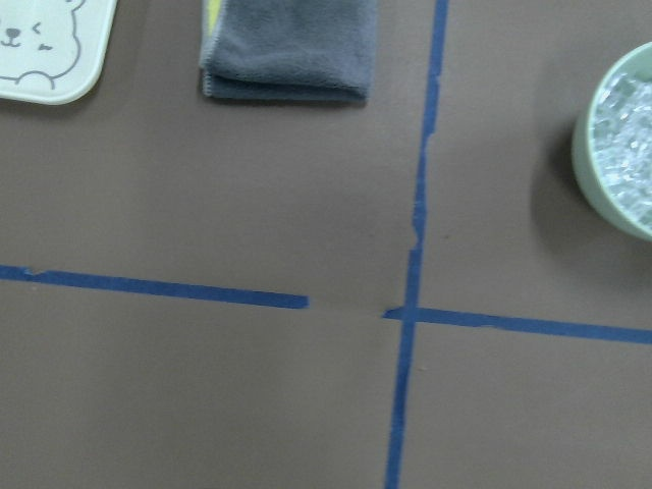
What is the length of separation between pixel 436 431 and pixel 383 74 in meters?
0.260

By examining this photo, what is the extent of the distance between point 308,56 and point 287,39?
24 mm

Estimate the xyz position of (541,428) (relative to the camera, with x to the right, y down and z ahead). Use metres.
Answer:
(0.150, 0.130, 0.329)

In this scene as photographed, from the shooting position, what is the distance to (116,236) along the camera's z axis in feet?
1.095

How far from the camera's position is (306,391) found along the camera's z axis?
0.327 m

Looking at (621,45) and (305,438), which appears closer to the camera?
(305,438)

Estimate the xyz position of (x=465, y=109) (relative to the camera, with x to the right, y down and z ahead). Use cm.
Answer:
(10.3, -10.0, 35.2)

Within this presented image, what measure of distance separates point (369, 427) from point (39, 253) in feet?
0.856

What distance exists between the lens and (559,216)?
1.132 feet

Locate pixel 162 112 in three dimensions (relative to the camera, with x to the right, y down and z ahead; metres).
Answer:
(-0.120, -0.095, 0.345)

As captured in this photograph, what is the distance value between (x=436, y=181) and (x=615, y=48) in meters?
0.177

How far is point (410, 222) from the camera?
1.121 feet

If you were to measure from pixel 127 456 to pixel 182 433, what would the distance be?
4.0 centimetres

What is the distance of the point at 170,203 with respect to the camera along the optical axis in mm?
338

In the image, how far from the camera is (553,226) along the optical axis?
1.129ft

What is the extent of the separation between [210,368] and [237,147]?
15.8 centimetres

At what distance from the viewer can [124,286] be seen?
1.084ft

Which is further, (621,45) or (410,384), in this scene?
(621,45)

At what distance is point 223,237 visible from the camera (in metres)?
0.336

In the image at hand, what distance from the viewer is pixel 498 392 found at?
0.331 metres
